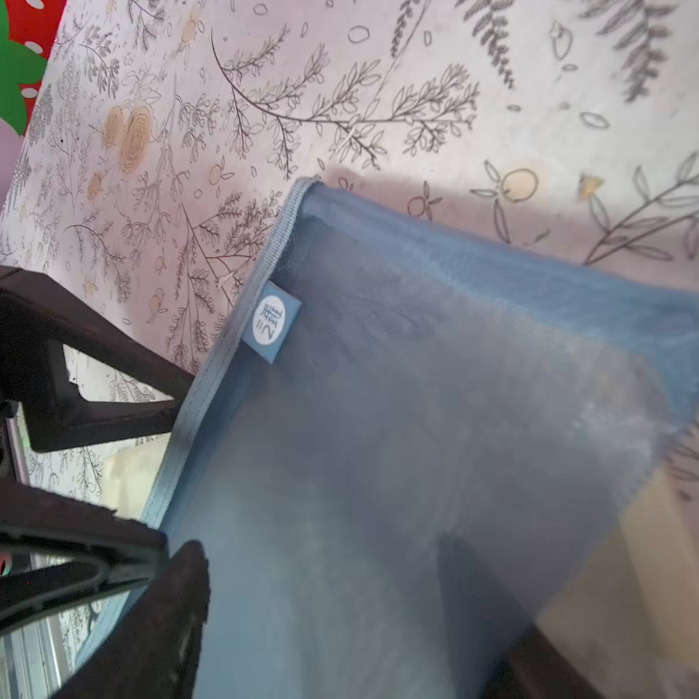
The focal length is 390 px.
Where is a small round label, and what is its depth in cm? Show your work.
Location: (272, 321)
Opposite edges: (265, 345), (271, 295)
Apparent size = √((271 − 265)² + (345 − 295)²) = 50 px
Real size ≈ 1.7 cm
Depth = focal length × real size / apparent size = 390 × 1.7 / 50 = 13.3 cm
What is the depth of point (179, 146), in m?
0.207
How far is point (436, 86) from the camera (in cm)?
11.7
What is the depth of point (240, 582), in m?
0.141
